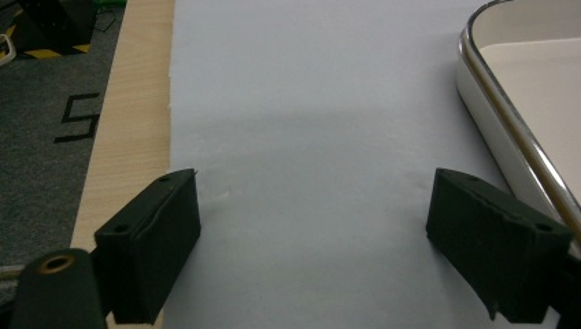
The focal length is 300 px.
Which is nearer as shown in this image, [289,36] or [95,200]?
[95,200]

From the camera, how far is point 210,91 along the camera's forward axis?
0.462ft

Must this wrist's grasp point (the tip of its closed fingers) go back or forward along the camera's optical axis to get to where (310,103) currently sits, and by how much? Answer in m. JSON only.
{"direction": "forward", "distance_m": 0.023}

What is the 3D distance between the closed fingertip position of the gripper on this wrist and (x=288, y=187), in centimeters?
1.1

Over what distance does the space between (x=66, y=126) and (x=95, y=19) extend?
0.47 m

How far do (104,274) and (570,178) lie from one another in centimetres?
15.5

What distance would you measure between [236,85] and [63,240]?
795 mm

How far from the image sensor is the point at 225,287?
97 millimetres

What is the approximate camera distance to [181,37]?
16.0cm

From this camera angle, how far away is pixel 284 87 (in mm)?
141

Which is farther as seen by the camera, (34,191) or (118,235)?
(34,191)

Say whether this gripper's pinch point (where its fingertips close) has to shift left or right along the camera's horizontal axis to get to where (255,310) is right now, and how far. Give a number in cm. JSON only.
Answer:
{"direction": "left", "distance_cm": 2.1}

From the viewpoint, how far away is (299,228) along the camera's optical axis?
107mm

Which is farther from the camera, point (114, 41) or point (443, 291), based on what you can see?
point (114, 41)

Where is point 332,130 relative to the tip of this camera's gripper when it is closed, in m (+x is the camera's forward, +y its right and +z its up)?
(0.015, 0.008, 0.022)

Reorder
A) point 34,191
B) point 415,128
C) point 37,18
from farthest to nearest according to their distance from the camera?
point 37,18, point 34,191, point 415,128

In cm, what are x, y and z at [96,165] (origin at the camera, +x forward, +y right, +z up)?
(14.0, -9.2, 0.0)

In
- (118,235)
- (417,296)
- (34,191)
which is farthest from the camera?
(34,191)

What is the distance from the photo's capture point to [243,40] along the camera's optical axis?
0.520ft

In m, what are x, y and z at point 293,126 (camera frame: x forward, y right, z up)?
(0.130, 0.001, 0.017)

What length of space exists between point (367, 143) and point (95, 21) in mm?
1317

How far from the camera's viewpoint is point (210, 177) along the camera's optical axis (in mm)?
119

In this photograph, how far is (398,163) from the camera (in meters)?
0.12

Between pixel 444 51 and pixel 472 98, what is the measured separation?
0.04 m

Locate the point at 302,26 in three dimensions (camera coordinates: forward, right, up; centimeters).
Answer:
(16.3, 0.6, 7.6)

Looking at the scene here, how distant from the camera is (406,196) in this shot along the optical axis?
0.11m

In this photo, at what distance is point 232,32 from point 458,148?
0.13 meters
